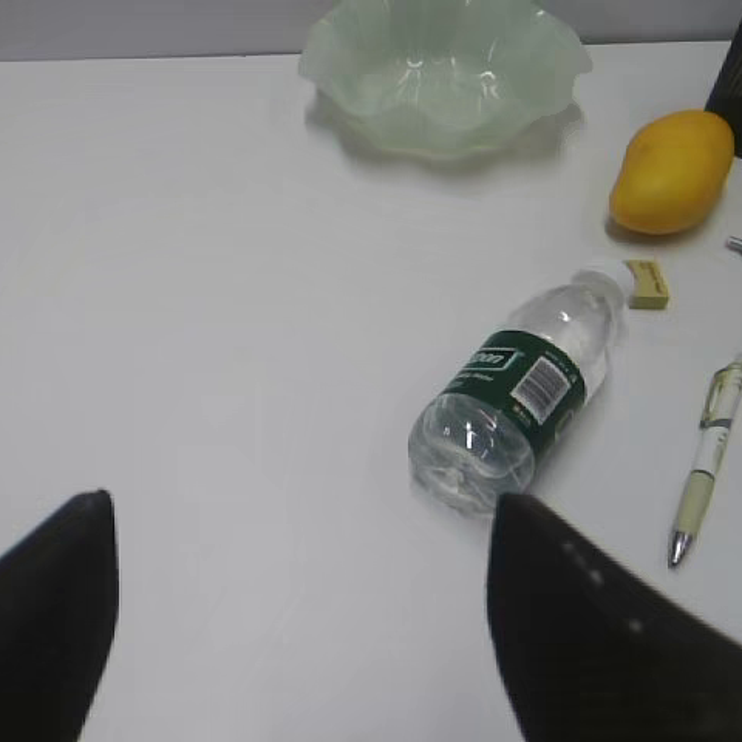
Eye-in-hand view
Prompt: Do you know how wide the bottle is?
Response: 0.054 m

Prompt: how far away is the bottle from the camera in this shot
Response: 0.350 m

